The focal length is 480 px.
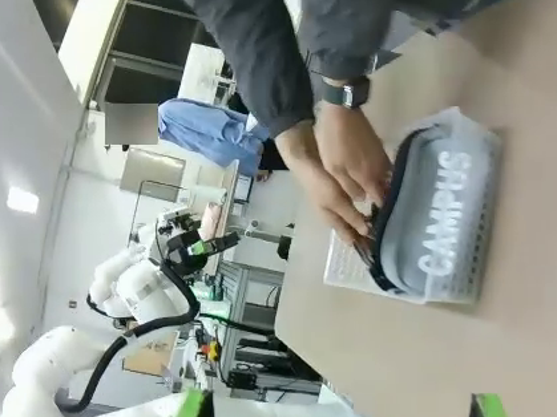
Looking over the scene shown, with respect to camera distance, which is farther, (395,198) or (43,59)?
(43,59)

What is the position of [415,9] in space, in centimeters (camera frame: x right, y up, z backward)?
(20.2, 30.7, -66.8)

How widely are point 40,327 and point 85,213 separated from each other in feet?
5.026

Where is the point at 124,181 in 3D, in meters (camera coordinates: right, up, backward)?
(-2.004, 0.377, -6.017)

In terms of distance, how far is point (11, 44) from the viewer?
9.859ft

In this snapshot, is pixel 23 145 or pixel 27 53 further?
pixel 23 145

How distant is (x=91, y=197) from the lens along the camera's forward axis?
5780mm

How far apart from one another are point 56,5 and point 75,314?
400.9 cm

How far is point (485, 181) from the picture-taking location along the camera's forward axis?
48.9 centimetres

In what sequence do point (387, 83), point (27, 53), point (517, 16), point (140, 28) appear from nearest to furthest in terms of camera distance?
point (517, 16)
point (387, 83)
point (27, 53)
point (140, 28)

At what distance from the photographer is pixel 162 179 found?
6.176 meters

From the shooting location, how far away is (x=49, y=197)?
5137 mm

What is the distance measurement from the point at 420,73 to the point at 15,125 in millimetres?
3736

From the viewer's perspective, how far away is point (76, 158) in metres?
5.809

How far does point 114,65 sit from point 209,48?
1915 mm

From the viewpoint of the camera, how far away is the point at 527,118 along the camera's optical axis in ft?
1.524

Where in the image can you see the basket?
(347,266)

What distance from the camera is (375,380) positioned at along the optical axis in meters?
0.648
